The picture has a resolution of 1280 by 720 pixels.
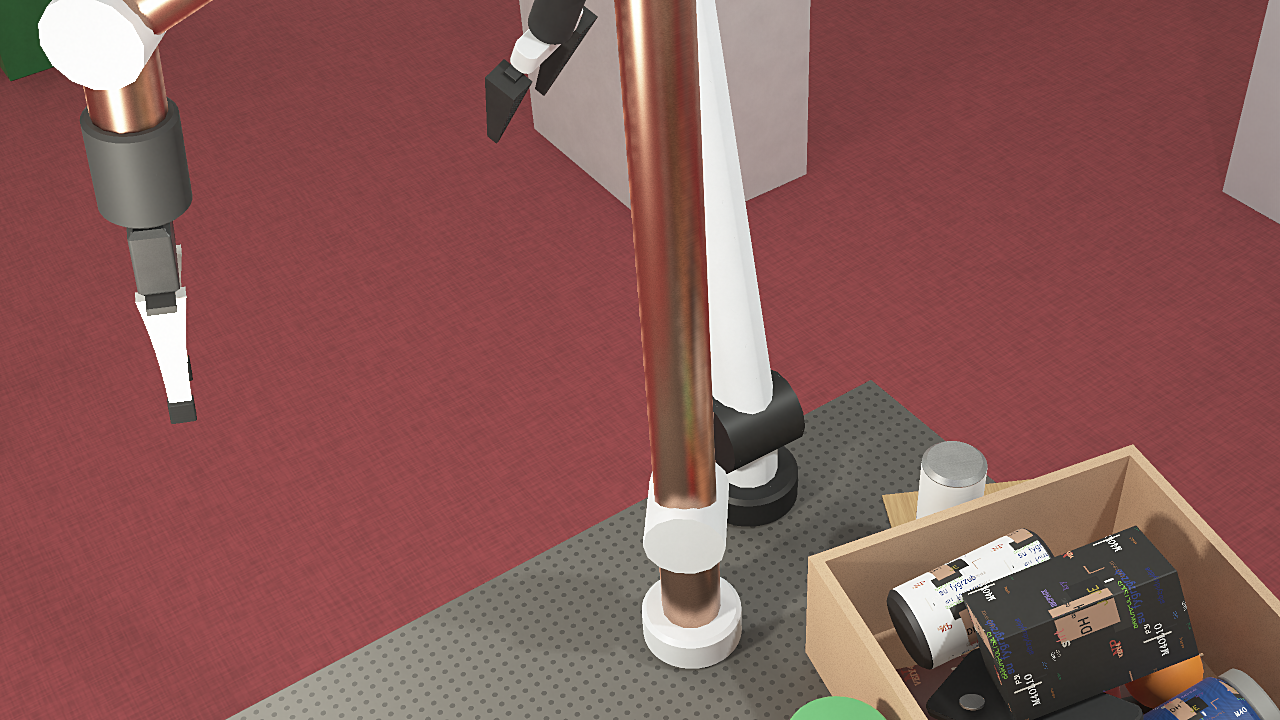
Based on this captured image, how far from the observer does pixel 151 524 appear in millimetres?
2600

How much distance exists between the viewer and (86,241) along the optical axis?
3237 millimetres

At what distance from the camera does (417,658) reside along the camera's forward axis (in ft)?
4.214

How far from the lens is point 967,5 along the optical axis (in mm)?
3793

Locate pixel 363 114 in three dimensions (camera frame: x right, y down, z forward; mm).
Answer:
(-652, -579, 3561)

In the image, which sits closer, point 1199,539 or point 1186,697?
point 1186,697

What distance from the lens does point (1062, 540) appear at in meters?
1.290

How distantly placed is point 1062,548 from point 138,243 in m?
0.792

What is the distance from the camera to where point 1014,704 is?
108.1 centimetres

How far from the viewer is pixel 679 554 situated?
1.173 meters

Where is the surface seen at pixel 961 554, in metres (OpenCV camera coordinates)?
(0.265, 0.160, 1.246)

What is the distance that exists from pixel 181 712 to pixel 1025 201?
6.362 ft

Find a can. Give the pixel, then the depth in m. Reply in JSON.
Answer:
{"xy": [940, 601], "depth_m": 1.124}

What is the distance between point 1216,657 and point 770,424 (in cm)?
40.8

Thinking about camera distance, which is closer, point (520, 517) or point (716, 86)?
point (716, 86)

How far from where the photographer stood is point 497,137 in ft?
4.929

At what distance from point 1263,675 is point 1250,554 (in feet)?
4.451
